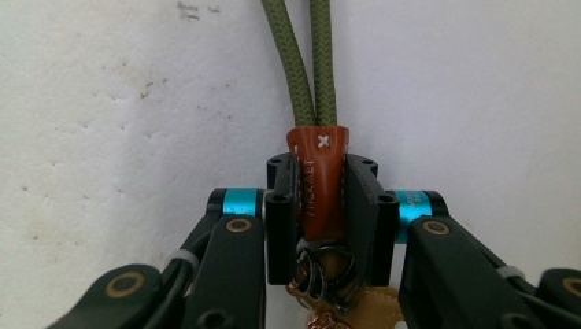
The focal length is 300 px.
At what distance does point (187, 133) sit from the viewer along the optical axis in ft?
0.37

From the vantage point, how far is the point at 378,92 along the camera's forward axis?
0.352 ft

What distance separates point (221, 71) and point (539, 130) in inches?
4.61

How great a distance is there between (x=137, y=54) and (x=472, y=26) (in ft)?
0.40

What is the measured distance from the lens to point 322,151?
84mm

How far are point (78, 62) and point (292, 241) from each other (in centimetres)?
10.5

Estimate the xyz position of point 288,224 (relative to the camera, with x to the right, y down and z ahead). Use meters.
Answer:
(-0.001, 0.014, 0.071)

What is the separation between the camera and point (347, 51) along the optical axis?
10.6 cm

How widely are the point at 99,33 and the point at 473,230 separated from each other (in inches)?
6.20

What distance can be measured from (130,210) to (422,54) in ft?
0.41

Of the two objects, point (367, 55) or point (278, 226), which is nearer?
point (278, 226)

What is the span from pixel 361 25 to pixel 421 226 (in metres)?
0.07

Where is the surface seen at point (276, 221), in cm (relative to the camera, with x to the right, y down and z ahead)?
(-0.3, 1.3, 7.1)

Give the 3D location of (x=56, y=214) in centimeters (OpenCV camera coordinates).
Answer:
(-9.3, 2.0, 11.7)

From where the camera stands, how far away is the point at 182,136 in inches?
4.41

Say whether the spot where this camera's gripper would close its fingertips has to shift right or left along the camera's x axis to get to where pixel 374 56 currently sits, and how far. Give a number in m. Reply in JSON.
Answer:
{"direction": "right", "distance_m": 0.020}

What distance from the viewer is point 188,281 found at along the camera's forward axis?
0.06 metres

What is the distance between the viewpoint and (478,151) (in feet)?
0.35

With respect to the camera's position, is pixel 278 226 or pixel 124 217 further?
pixel 124 217

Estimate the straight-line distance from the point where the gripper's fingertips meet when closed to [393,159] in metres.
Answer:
0.03

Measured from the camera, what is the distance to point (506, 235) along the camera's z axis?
0.11m

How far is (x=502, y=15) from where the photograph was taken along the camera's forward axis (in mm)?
103

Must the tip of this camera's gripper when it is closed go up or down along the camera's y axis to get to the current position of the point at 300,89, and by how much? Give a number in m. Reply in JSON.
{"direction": "up", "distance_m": 0.029}

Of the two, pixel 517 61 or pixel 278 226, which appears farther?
pixel 517 61

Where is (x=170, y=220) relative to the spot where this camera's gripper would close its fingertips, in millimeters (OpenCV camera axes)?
(-56, 14, 2)
